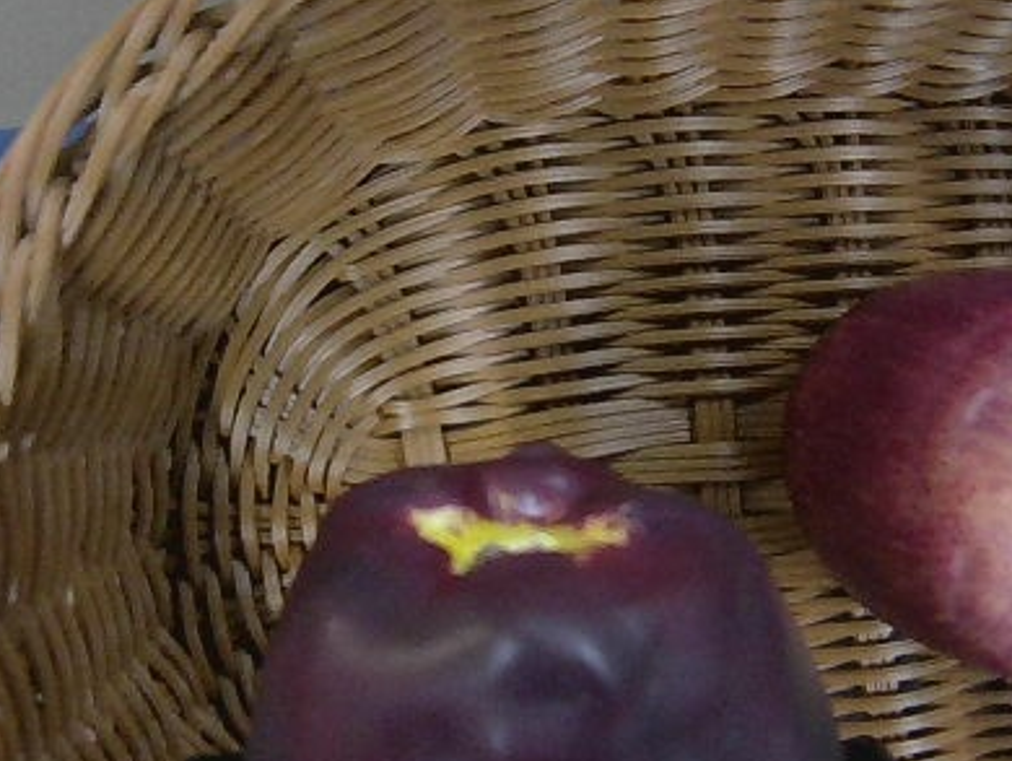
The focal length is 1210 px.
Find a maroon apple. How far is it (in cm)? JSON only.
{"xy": [543, 751], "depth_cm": 14.9}
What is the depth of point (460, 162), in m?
0.24
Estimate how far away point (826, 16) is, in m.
0.23
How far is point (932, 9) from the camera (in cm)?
23.5
